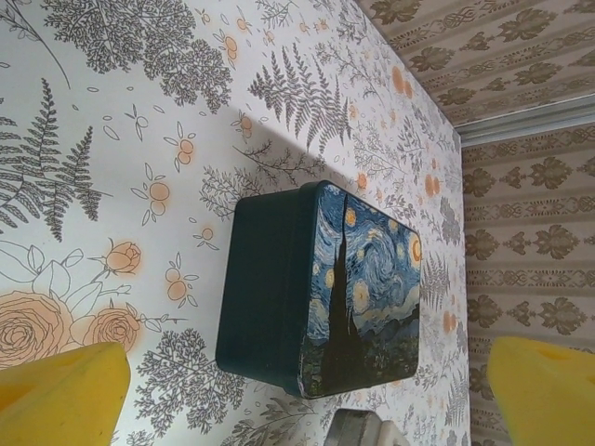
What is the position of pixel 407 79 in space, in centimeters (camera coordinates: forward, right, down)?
(56.9, 16.9, -22.8)

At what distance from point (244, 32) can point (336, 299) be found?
21.8cm

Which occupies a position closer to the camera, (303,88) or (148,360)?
(148,360)

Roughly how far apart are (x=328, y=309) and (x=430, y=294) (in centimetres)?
40.9

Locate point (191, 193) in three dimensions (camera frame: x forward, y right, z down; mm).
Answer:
(235, -71, -19)

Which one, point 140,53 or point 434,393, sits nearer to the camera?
point 140,53

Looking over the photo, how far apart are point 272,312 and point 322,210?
6.8 centimetres

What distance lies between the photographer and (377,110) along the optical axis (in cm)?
47.2

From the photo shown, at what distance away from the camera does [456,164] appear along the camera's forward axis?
752 millimetres

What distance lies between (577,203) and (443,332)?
378 millimetres

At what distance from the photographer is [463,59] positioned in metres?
0.602

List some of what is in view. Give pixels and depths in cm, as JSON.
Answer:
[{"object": "box", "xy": [321, 288], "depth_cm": 21.3}, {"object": "grey block", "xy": [364, 429], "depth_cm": 18.1}]

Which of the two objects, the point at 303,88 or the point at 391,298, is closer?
the point at 391,298

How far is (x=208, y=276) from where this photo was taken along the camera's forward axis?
242mm

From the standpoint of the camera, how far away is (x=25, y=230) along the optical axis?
0.536ft

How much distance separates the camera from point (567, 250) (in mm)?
689

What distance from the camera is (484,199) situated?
798 millimetres

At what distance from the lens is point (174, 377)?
0.708 feet
